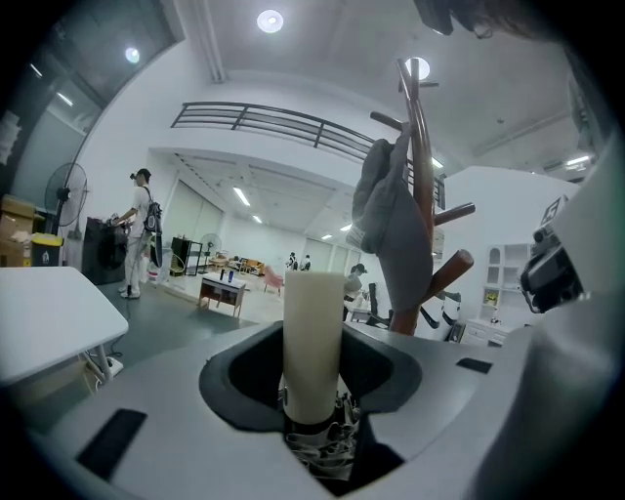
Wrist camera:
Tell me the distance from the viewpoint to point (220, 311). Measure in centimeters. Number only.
200.6
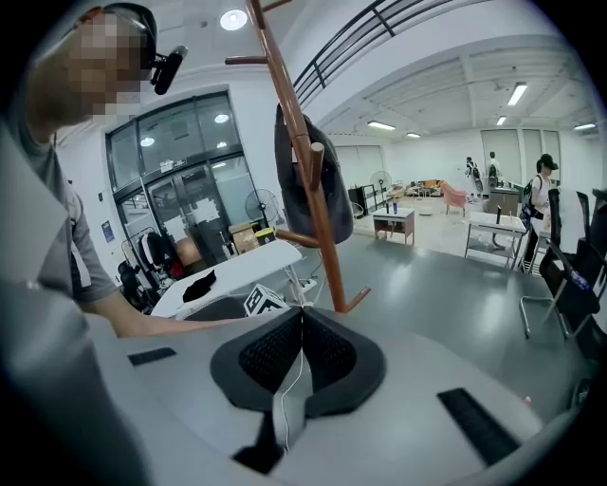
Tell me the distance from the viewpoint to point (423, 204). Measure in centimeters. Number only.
357.0
